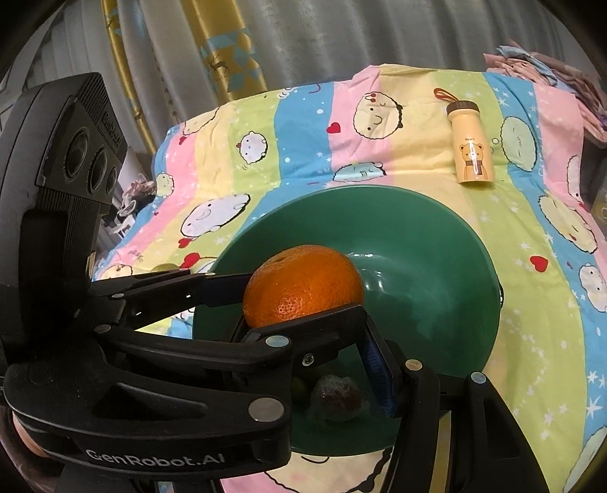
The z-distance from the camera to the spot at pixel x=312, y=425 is 120 mm.
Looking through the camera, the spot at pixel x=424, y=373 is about 68 mm away.
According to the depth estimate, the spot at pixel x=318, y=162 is 448 mm from the camera.
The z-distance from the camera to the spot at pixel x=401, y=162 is 383 mm.
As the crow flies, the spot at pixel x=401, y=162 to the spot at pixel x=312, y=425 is 427 mm.
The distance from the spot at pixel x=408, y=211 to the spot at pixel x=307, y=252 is 115 mm.
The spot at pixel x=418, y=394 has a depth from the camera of 58 mm.
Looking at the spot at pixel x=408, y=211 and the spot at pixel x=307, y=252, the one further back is the spot at pixel x=408, y=211.
